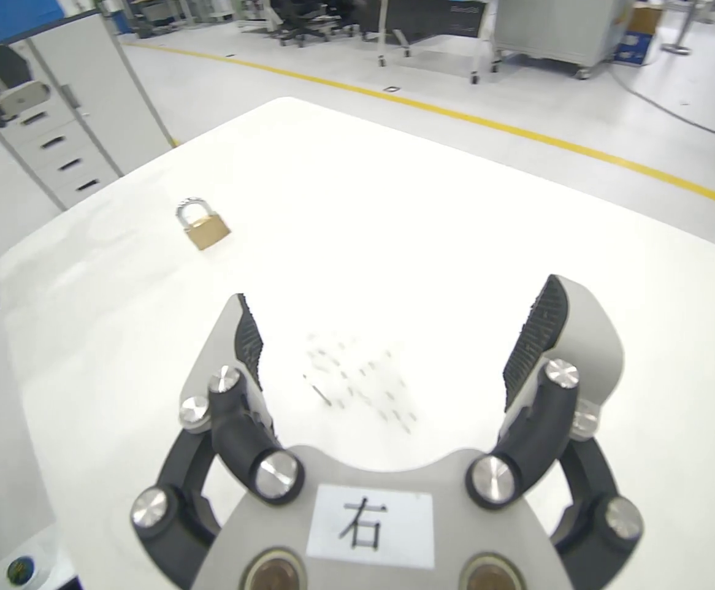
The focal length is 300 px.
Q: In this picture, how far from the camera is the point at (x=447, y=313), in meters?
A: 0.27 m
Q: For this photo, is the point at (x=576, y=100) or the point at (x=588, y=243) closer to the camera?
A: The point at (x=588, y=243)
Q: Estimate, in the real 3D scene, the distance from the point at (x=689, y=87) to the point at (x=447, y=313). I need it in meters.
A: 3.59 m
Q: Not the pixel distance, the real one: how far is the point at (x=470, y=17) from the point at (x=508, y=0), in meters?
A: 0.41 m
